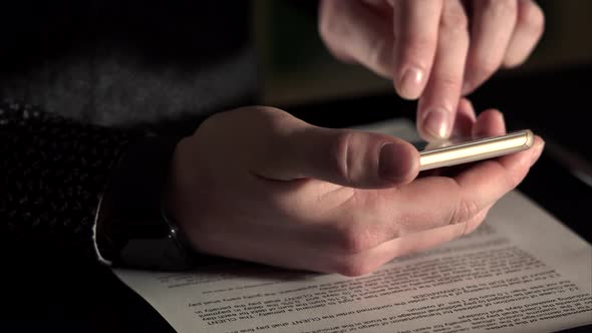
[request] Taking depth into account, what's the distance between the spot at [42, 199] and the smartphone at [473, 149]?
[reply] 0.211 meters
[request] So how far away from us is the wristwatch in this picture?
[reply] 0.504 meters
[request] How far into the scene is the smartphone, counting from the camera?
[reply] 0.458 meters
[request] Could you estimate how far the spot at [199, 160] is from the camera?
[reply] 0.509 meters
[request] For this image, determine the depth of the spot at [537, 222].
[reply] 0.561 meters
